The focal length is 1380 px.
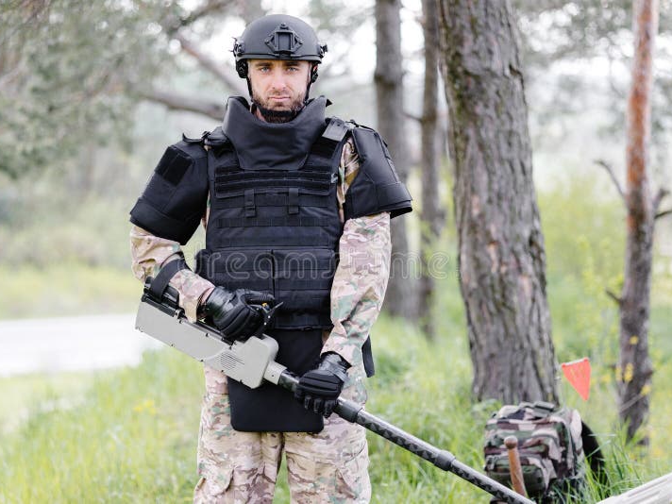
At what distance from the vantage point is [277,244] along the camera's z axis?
4670mm

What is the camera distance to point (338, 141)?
4.68 m

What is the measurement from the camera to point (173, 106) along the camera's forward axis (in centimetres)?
1513

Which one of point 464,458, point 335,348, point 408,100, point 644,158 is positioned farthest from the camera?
point 408,100

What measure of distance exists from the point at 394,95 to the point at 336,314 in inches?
332

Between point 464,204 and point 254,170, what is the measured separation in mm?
2580

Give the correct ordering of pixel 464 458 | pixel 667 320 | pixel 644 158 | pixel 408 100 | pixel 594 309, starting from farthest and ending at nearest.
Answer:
pixel 408 100
pixel 667 320
pixel 594 309
pixel 644 158
pixel 464 458

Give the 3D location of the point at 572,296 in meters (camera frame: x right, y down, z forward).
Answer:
(2.89, 0.55, 16.94)

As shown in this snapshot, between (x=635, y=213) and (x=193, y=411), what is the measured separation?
322 centimetres

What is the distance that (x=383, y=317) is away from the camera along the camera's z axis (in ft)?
46.1

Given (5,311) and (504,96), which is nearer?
(504,96)

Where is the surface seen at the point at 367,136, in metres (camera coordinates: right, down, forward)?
(0.11, -0.40, 4.81)

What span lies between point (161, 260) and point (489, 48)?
2.58 meters

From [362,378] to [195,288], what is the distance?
0.67 m

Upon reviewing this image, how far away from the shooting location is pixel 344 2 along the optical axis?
55.1ft

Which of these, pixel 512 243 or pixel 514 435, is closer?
pixel 514 435

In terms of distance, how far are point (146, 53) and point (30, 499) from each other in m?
6.01

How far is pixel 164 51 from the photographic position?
477 inches

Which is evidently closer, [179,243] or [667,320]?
[179,243]

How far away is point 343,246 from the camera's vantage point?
4672 millimetres

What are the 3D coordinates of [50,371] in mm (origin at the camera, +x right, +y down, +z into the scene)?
(-3432, 1435, 16571)

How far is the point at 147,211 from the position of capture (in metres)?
4.74

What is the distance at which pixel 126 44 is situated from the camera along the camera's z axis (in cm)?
1107
